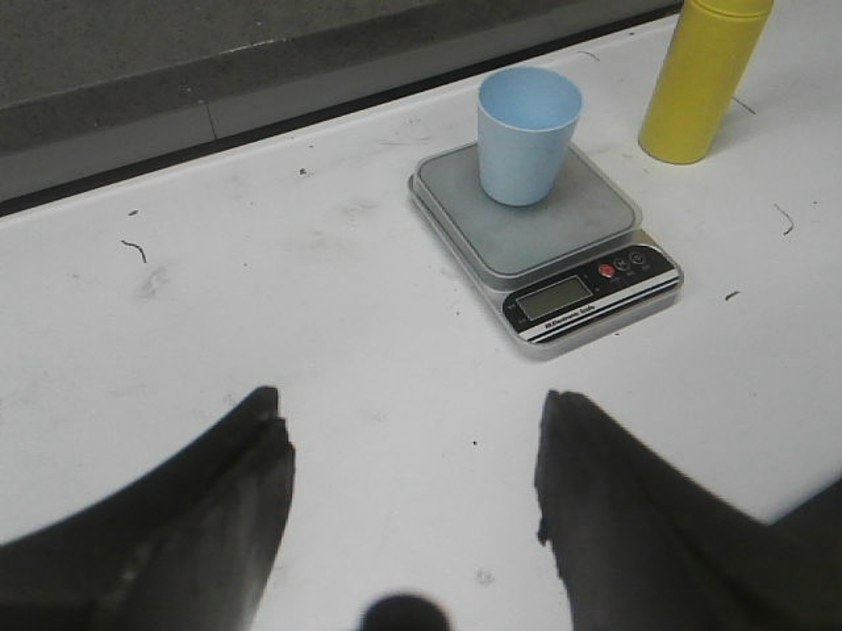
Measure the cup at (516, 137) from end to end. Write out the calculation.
Actual size: about 10.0 cm
Edge pixels: (496, 200), (540, 69)
Size in the image = sqrt((540 - 496)^2 + (200 - 69)^2) = 138 px
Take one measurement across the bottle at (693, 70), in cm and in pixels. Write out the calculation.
Actual size: about 6.1 cm
Edge pixels: (665, 58), (734, 88)
Size in the image = sqrt((734 - 665)^2 + (88 - 58)^2) = 75 px
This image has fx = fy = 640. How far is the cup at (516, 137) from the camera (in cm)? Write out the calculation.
Depth = focal length * actual size / size in the image = 640 * 10.0 / 138 = 46.4 cm
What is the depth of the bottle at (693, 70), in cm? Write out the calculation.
Depth = focal length * actual size / size in the image = 640 * 6.1 / 75 = 52.1 cm
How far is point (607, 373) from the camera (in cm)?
45.2
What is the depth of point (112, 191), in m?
0.562
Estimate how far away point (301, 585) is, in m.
0.361
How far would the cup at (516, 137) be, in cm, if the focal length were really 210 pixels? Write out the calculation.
Depth = focal length * actual size / size in the image = 210 * 10.0 / 138 = 15.2 cm
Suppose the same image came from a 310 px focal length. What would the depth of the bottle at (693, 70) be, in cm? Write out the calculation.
Depth = focal length * actual size / size in the image = 310 * 6.1 / 75 = 25.2 cm
